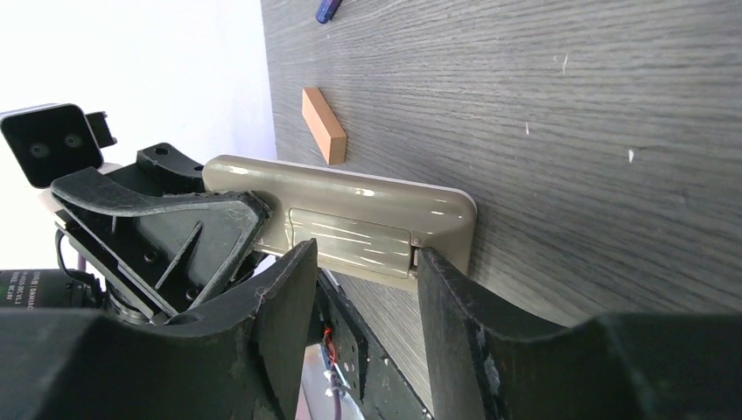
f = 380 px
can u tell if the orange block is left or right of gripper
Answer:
Left
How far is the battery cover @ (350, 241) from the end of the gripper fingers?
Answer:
1.5 cm
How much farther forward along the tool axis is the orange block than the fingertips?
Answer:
14.7 cm
